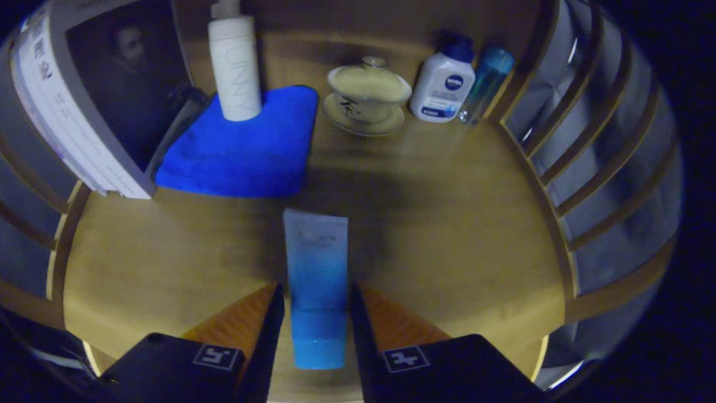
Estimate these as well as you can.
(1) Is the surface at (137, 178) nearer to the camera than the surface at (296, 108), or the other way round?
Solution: surface at (137, 178)
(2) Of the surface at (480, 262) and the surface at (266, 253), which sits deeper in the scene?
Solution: surface at (480, 262)
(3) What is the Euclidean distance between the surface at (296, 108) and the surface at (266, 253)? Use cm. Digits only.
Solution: 16.1
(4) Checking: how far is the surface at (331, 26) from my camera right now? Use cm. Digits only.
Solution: 18.2
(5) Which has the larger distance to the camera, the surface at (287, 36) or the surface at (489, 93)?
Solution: surface at (489, 93)
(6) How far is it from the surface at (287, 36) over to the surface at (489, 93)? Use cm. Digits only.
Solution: 24.7
